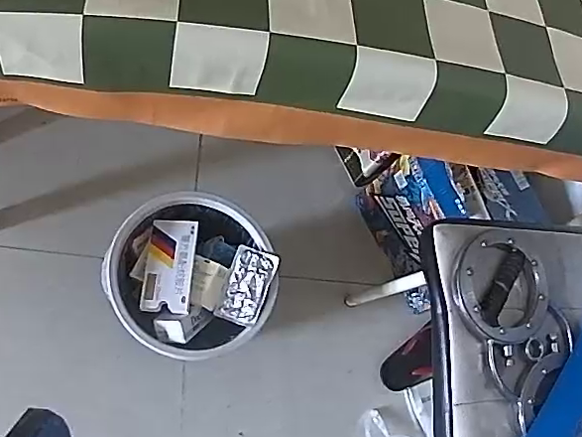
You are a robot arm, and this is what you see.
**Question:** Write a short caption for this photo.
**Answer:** A bin of discarded packaging on a tiled floor beside a checkered cloth.

**Question:** Guess how far the filled bin at (128, 302) is from the lens. I need it in centimetres. A rough figure will do. Format: JSON
**Answer:** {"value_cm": 84}

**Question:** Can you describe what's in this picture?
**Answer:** A round bin holding medicine boxes and a foil blister pack stands on a grey tiled floor, with a green and white checkered cloth above it and colourful boxes and metal rings on the right.

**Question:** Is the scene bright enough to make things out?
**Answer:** Yes, it is evenly lit and most things are easy to see, though the image is a little soft.

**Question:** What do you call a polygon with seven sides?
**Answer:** A heptagon

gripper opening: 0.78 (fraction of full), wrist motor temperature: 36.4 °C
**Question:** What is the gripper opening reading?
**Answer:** 0.78 of full

